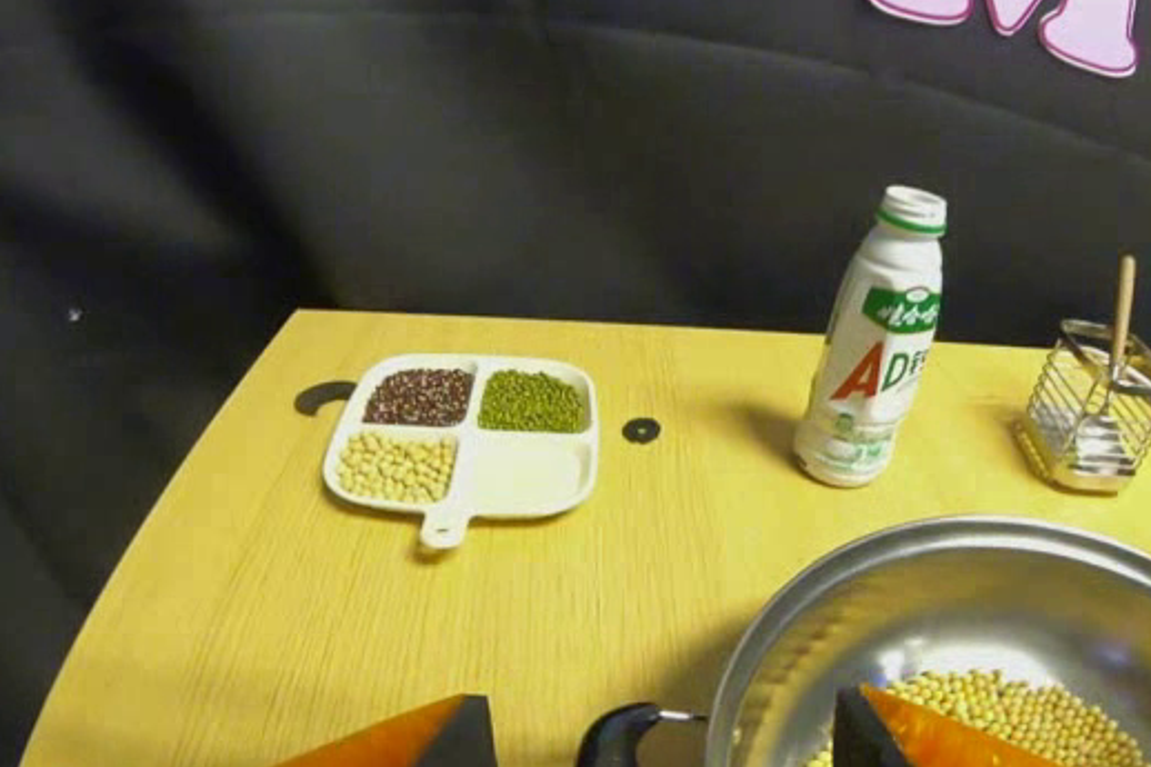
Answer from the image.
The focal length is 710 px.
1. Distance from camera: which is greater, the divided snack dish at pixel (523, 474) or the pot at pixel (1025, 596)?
divided snack dish
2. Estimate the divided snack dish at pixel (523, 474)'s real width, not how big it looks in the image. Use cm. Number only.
16.2
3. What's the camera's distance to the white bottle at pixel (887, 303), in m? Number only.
0.371
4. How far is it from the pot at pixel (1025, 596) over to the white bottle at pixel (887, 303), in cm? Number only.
19.0
